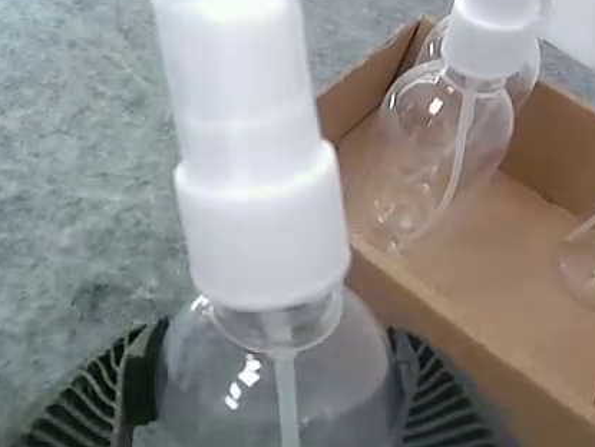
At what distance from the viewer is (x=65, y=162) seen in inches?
12.06

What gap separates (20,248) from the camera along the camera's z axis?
10.60 inches

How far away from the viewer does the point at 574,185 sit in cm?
35.6

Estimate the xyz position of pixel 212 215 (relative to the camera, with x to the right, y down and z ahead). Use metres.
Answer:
(-0.011, -0.001, 0.086)

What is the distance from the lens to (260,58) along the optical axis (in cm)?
7.9

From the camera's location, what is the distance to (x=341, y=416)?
104 mm

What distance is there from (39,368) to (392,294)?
0.134m

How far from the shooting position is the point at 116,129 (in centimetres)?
33.0

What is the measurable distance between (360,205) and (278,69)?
259 millimetres

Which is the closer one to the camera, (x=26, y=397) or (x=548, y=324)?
(x=26, y=397)

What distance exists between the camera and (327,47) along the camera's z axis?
1.419 ft

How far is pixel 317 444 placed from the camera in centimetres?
10.4

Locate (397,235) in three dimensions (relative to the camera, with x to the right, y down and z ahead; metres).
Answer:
(0.046, 0.006, 0.303)

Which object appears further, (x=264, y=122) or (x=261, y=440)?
(x=261, y=440)

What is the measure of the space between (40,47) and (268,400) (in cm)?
31.8

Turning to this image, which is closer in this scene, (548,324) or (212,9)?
(212,9)

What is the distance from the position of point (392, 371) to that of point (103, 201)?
21.7cm

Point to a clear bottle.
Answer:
(270, 426)
